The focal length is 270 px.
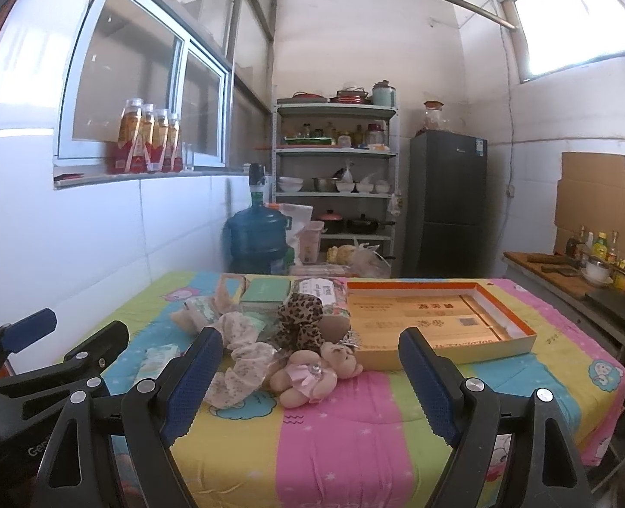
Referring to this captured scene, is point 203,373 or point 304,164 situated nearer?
point 203,373

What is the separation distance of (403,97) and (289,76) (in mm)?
1118

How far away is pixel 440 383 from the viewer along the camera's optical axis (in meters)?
0.074

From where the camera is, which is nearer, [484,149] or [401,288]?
[401,288]

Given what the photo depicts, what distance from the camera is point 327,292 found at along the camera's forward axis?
40.9cm

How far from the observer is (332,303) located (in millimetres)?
374

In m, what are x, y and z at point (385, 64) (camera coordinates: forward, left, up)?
(2.046, -0.712, 1.857)

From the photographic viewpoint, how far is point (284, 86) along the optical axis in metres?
2.167

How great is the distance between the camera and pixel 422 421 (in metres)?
0.222

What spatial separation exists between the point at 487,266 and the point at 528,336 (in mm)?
2090

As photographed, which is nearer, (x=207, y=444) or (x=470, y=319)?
(x=207, y=444)

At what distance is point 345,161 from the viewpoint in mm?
2299

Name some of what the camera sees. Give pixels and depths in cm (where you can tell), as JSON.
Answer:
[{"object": "counter", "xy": [575, 283]}, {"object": "small pink-dressed teddy bear", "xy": [313, 373], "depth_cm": 27.6}, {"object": "orange-rimmed shallow box", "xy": [439, 321], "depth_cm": 41.4}, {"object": "wrapped package", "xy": [322, 293]}]

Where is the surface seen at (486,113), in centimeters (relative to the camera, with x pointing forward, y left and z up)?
(180.1, -160.0, 130.4)

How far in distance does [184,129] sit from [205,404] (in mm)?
988

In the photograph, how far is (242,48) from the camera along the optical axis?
138.2 centimetres

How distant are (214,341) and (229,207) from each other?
1.157 metres

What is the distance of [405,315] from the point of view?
441mm
